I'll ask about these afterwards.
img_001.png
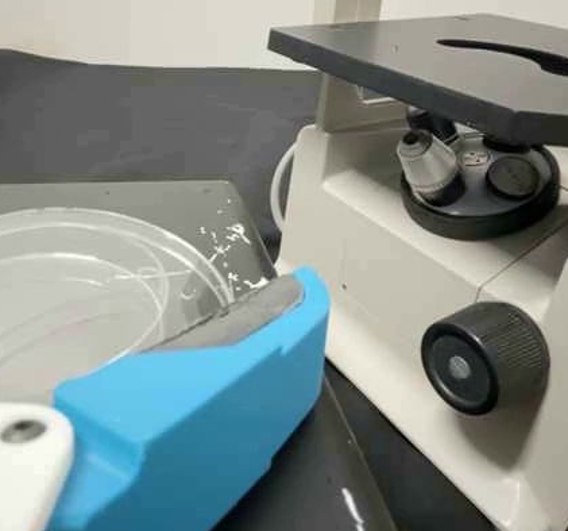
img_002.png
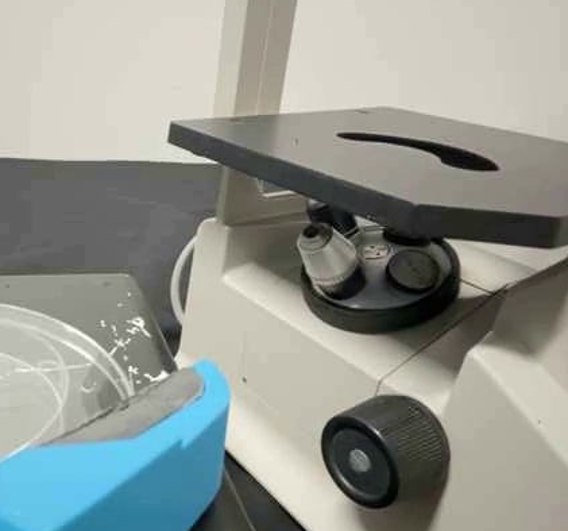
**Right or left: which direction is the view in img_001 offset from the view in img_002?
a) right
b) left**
b

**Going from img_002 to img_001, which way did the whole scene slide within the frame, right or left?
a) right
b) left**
a

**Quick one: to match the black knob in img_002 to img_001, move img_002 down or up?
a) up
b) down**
a

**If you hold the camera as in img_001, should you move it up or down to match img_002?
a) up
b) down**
a

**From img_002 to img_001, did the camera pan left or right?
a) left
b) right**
a

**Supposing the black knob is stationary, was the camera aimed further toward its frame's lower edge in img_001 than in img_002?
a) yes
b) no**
a

